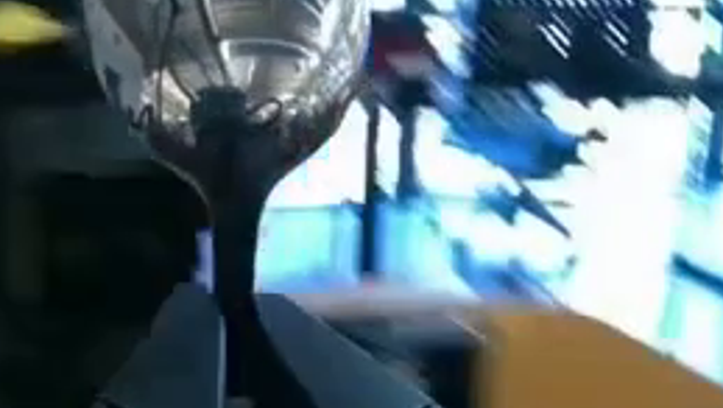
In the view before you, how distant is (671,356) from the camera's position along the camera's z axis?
0.555 metres

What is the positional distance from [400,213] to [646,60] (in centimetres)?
137.5

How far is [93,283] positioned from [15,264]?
28 millimetres

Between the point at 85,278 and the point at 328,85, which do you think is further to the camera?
the point at 85,278

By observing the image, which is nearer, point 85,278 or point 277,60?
point 277,60

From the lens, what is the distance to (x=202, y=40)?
10.2cm

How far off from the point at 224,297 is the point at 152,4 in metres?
0.036

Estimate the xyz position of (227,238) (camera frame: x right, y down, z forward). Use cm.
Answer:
(-1.6, 0.4, 10.6)

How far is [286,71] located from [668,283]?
3550 mm

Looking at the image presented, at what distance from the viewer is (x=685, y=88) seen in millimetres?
2612

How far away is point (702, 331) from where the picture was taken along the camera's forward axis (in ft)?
10.158

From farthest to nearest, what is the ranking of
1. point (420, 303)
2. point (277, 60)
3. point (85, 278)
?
point (420, 303), point (85, 278), point (277, 60)

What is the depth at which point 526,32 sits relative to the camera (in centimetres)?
237.4

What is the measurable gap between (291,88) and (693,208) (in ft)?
13.100

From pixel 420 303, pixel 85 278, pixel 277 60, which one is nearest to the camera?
pixel 277 60

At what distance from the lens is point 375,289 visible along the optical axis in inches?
32.71

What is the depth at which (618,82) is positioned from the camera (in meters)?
2.512

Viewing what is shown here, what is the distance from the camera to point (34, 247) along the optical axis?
0.839ft

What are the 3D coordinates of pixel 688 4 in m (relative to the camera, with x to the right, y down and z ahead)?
(1.346, -0.853, 4.173)

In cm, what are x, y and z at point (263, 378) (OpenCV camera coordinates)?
(-1.0, 1.7, 8.8)

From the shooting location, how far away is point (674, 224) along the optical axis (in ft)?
12.721

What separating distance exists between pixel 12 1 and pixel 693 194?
379.9 centimetres
